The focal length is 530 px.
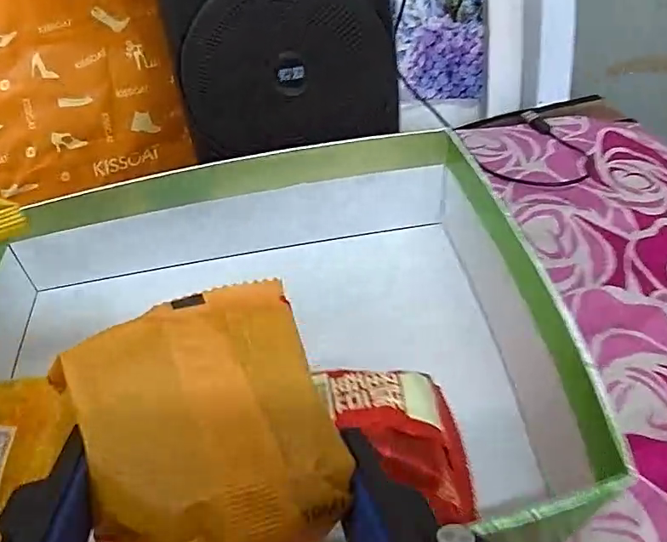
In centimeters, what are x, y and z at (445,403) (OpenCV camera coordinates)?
(5.2, 5.8, 22.6)

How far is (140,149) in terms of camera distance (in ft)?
1.187

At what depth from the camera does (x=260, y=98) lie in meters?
0.270

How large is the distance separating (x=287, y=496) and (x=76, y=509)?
0.040 meters

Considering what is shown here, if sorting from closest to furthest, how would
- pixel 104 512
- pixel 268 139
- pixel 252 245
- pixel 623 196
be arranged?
1. pixel 104 512
2. pixel 268 139
3. pixel 252 245
4. pixel 623 196

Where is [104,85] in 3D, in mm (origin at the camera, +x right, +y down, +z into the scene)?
(-154, -134, 325)

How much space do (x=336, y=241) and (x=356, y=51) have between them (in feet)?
0.383

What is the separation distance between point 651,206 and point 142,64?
0.382 m

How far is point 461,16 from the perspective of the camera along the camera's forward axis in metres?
0.408

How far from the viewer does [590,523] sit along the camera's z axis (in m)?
0.189

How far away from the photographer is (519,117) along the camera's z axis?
44.4 cm

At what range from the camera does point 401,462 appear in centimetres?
17.4

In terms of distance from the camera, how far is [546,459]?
0.657 ft

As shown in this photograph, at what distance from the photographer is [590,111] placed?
44.2 cm

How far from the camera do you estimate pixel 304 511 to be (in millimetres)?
94

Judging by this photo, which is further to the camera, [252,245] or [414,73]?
[414,73]

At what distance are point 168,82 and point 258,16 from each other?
0.131 meters

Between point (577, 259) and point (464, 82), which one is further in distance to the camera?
point (464, 82)

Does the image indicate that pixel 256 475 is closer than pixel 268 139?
Yes

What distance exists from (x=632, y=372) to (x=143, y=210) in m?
0.288

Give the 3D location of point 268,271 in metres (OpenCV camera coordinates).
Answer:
(-0.039, 0.000, 0.310)

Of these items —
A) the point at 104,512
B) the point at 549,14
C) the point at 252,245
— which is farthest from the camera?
the point at 549,14

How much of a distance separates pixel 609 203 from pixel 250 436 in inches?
13.16
